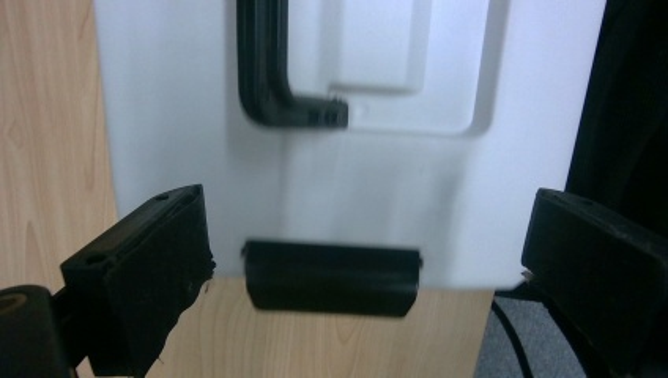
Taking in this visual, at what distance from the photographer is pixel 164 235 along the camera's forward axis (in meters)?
0.074

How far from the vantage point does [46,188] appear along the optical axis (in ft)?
0.930

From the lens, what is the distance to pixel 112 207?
0.286 metres

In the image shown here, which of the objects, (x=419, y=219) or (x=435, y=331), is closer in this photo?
(x=419, y=219)

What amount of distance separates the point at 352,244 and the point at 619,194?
10.71 inches

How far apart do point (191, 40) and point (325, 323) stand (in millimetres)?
260

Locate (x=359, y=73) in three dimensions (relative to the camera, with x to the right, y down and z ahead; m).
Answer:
(0.009, -0.042, 0.124)

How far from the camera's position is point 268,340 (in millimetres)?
314

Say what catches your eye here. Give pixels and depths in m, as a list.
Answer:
- lid (371, 185): 0.131 m

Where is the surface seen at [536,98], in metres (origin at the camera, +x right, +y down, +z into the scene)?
(0.073, -0.033, 0.122)

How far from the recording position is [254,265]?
12.8 centimetres

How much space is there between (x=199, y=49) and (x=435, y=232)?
10.9 cm

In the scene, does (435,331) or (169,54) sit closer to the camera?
(169,54)

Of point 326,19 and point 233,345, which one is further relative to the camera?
point 233,345

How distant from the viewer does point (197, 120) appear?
123 millimetres

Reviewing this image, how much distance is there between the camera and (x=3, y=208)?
28.8cm

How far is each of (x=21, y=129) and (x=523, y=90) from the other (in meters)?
0.352

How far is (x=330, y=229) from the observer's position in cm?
13.5
